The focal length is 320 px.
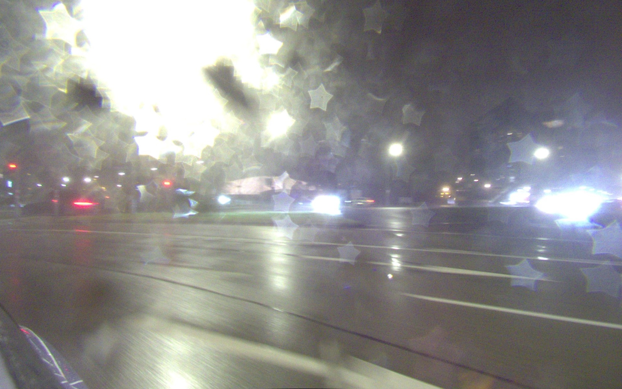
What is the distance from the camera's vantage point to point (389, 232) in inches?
467

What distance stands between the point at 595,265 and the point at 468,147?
62317 mm

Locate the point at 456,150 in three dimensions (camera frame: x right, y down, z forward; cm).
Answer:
(2908, -801, 6261)

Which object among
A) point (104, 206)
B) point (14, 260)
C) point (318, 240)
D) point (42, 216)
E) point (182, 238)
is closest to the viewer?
point (14, 260)

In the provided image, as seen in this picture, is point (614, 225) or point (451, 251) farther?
point (614, 225)

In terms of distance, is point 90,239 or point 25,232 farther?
point 25,232

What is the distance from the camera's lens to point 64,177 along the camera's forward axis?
68.6 feet

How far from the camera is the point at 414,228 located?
13542mm

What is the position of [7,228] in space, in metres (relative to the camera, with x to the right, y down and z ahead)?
(-12.78, 1.44, 13.83)

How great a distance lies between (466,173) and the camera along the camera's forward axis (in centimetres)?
6043

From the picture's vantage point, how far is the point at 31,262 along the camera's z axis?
724cm

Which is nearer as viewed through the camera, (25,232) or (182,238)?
(182,238)

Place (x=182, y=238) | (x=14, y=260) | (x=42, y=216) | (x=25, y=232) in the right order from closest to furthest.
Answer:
1. (x=14, y=260)
2. (x=182, y=238)
3. (x=25, y=232)
4. (x=42, y=216)

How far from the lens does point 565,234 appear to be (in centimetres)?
1080

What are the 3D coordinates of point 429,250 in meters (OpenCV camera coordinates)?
(3.18, 1.44, 8.34)

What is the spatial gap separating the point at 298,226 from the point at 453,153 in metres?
58.6

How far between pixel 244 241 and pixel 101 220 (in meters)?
10.6

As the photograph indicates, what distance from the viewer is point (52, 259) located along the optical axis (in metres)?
7.54

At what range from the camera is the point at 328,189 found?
232 ft

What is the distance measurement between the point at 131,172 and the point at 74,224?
4677 mm

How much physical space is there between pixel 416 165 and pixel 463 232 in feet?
173

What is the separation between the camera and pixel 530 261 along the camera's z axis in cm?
688

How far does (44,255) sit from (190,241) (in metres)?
3.63
